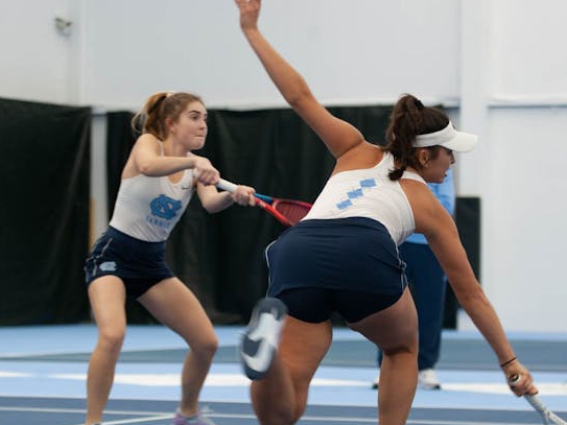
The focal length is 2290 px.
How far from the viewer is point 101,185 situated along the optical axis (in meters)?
32.9

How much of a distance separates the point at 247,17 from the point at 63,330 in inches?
884

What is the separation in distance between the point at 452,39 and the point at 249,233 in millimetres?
3900

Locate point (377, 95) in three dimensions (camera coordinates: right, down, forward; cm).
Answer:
(123, -153, 3012)

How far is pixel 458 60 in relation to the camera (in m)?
29.5

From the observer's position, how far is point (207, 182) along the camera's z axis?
29.9 ft

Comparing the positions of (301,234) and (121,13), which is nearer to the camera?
(301,234)

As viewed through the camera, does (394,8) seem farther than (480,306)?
Yes

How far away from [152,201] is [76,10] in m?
23.2

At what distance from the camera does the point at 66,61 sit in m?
32.7

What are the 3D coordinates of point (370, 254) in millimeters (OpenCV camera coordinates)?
(265, 128, 7026)

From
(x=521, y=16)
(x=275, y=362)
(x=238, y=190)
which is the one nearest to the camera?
(x=275, y=362)

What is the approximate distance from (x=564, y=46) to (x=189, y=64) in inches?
227

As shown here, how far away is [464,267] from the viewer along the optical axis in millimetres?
7316

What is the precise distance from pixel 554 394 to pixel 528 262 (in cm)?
1463

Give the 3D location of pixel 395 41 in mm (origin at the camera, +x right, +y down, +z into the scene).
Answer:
(1460, -2238, 30014)

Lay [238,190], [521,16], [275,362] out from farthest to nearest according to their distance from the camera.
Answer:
[521,16] → [238,190] → [275,362]

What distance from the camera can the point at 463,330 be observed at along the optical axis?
29.4 meters

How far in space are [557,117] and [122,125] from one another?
21.5 ft

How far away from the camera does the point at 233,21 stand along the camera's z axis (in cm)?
3151

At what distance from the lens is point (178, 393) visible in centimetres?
1465

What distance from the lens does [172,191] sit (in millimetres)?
10062

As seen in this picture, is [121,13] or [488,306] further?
[121,13]
